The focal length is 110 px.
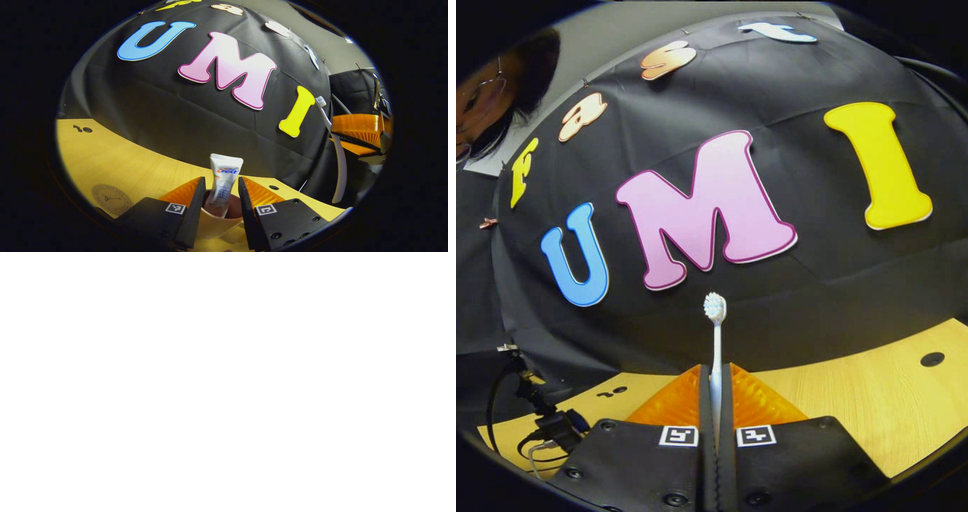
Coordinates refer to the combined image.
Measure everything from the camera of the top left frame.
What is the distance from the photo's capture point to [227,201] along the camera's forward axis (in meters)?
0.12

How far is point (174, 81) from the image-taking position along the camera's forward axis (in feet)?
1.09

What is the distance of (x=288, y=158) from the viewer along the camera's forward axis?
0.56 m

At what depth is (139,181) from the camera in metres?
0.19

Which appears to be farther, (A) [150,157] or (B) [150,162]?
(A) [150,157]

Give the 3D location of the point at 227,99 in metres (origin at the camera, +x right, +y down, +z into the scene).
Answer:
(0.015, -0.123, 0.393)

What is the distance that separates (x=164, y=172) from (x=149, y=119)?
0.22 m

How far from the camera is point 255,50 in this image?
1.221 feet

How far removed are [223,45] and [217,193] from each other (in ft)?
1.70

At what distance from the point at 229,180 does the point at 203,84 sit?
0.35 metres

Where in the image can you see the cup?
(218, 224)

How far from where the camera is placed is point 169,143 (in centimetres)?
39.9

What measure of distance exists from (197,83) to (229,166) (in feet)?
1.11

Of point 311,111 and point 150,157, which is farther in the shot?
point 311,111

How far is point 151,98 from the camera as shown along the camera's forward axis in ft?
1.08

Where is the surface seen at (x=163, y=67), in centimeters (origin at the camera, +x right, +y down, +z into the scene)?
(-21.9, -25.0, 30.2)

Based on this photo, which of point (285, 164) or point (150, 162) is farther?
point (285, 164)

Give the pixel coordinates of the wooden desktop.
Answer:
[115,164]

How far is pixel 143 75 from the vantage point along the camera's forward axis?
0.29 metres
